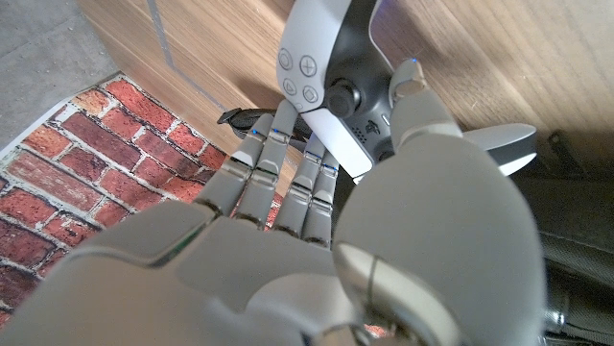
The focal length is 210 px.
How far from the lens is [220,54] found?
0.322 metres

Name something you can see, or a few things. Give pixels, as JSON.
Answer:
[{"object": "controller", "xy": [330, 82]}]

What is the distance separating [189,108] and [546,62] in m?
0.636

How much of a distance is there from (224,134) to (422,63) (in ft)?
1.638

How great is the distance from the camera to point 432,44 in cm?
17.1

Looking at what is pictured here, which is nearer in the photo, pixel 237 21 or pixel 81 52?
pixel 237 21

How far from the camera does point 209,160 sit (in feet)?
2.274

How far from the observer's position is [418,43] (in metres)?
0.175

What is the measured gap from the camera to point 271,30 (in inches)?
9.53

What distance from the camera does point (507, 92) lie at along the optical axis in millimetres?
169

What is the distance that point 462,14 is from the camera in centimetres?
14.9

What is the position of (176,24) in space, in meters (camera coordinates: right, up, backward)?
(-0.205, 0.219, -0.324)

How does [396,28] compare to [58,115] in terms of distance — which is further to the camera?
[58,115]

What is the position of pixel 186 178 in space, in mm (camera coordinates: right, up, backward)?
(-375, 6, -645)

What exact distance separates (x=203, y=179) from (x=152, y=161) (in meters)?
0.159

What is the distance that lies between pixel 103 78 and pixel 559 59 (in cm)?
88.8

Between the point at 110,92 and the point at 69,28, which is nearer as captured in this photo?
the point at 69,28

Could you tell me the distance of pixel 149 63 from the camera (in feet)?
1.569
